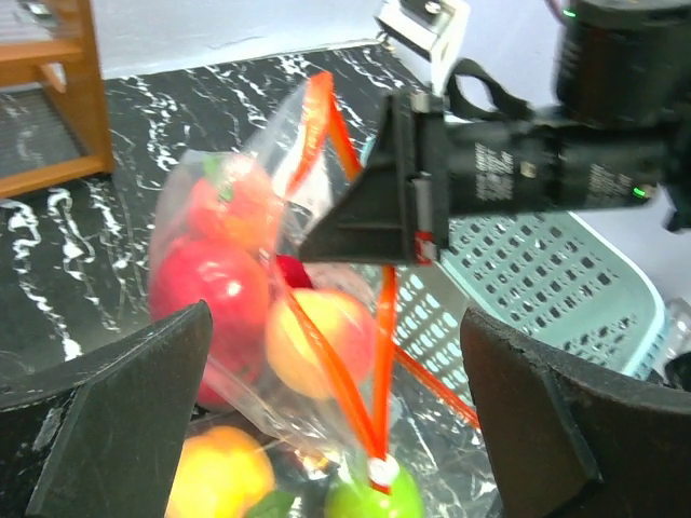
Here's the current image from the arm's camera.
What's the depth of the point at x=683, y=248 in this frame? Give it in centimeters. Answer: 65.1 centimeters.
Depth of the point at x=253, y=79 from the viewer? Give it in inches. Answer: Approximately 26.4 inches.
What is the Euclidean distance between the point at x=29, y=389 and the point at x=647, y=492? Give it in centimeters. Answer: It's about 10.5 centimeters.
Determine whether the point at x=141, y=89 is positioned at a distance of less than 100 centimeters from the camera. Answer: Yes
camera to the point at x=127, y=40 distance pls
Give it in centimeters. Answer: Depth: 57.4 centimeters.
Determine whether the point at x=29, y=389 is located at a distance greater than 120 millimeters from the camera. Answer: No
